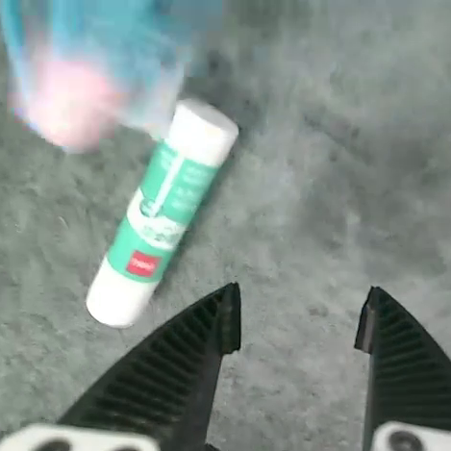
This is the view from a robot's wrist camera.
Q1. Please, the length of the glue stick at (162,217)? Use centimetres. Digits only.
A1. 8.4

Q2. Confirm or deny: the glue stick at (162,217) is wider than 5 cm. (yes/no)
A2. no

